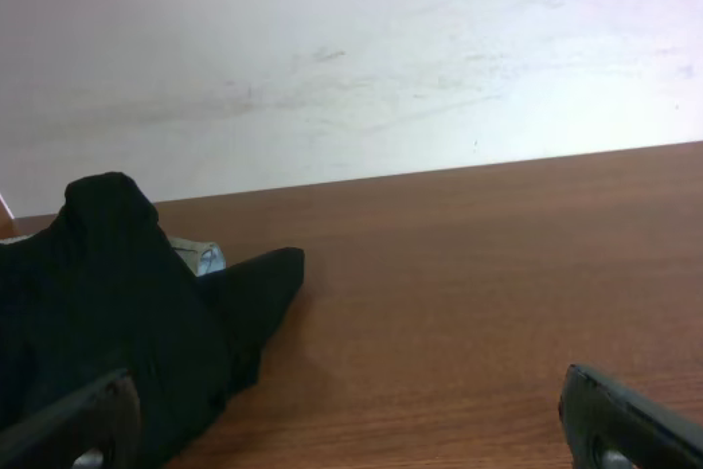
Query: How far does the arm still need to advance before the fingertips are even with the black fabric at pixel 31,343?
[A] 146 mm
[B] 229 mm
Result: [A] 146 mm
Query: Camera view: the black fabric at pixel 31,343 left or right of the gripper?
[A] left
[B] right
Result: [A] left
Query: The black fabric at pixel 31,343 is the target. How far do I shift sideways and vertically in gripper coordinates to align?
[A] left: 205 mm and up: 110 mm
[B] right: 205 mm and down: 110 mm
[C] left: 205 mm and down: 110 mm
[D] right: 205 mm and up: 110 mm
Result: [C] left: 205 mm and down: 110 mm
